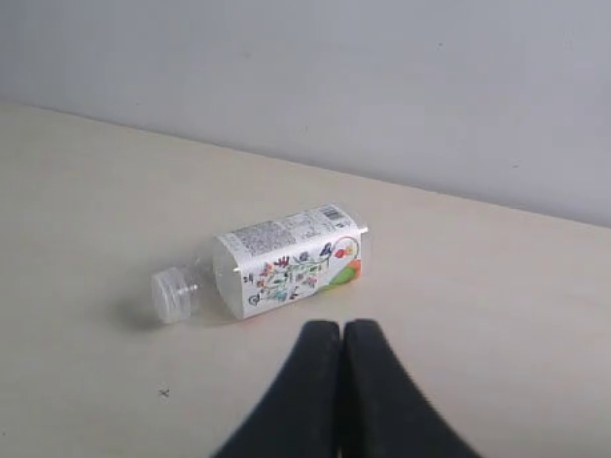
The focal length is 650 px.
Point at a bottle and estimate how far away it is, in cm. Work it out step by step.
Pixel: (273, 264)
Edge pixels: (154, 300), (368, 236)
Span in pixels = √((368 - 154)² + (300 - 236)²) = 223 px
Actual span ≈ 18.5 cm
Depth = focal length · actual span / span in pixels = 650 · 18.5 / 223 = 53.9 cm
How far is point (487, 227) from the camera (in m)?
0.677
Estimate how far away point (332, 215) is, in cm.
57.0
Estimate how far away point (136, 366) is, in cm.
48.6
